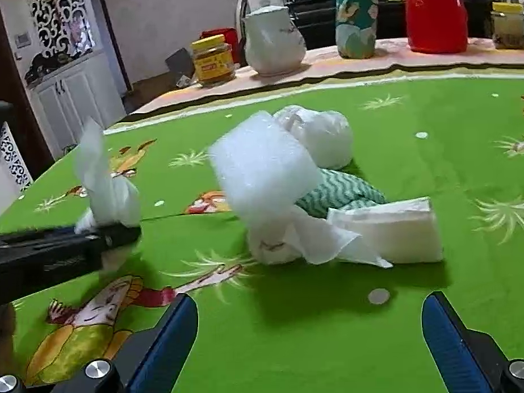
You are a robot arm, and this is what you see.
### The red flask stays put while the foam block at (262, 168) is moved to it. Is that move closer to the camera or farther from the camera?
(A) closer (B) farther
(B) farther

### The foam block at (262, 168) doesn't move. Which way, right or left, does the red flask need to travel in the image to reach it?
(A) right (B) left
(B) left

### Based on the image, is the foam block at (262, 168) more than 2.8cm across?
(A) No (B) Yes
(B) Yes

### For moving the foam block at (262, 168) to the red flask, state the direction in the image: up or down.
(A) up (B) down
(A) up

